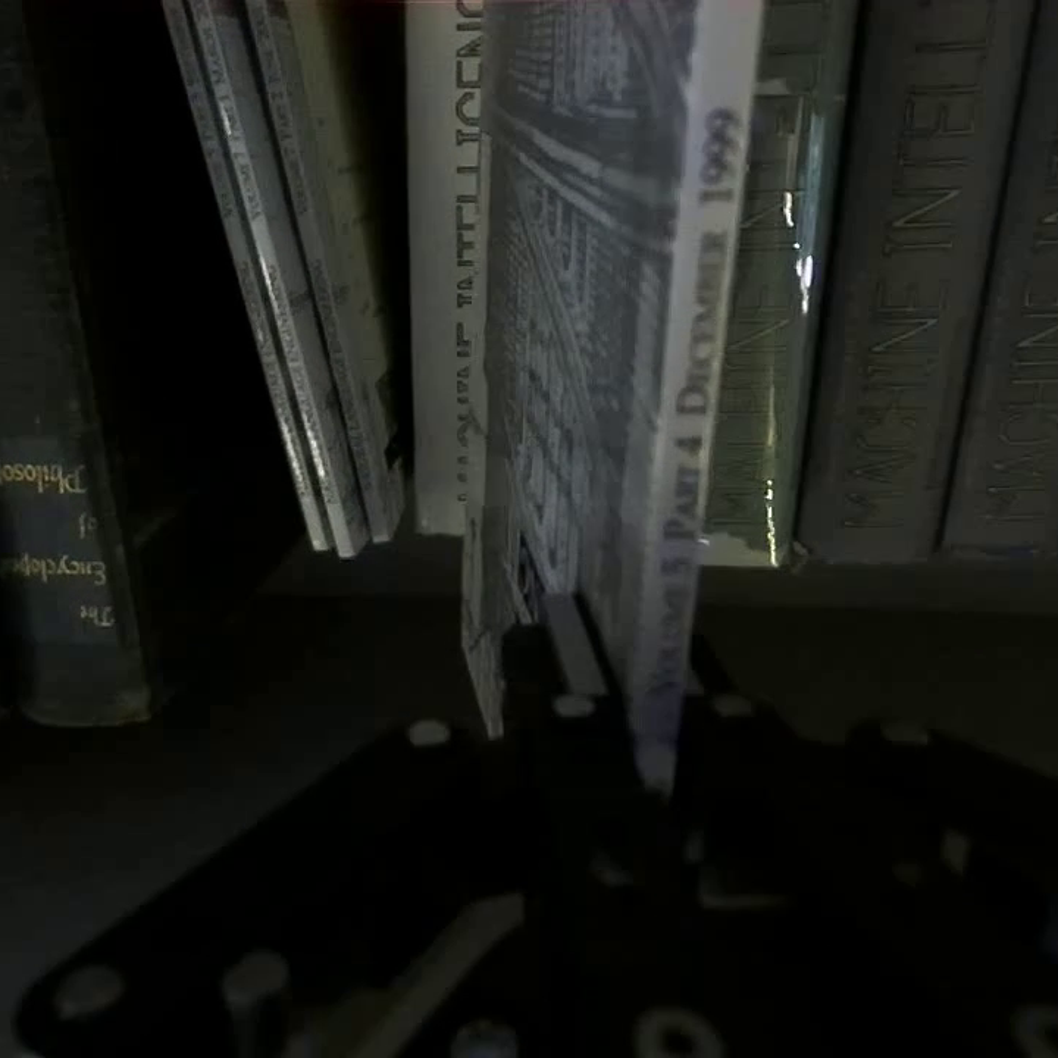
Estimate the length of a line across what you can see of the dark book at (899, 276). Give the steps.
Actual span ≈ 4.2 cm
Opposite edges: (831, 268), (981, 287)
Span in pixels = √((981 − 831)² + (287 − 268)²) = 151 px
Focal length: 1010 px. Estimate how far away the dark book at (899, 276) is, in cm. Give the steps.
Distance = focal length × actual span / span in pixels = 1010 × 4.2 / 151 = 28.1 cm
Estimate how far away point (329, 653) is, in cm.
47.6
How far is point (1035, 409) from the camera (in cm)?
30.4
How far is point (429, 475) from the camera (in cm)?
33.7
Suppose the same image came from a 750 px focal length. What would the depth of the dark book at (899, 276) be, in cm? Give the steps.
Distance = focal length × actual span / span in pixels = 750 × 4.2 / 151 = 20.9 cm
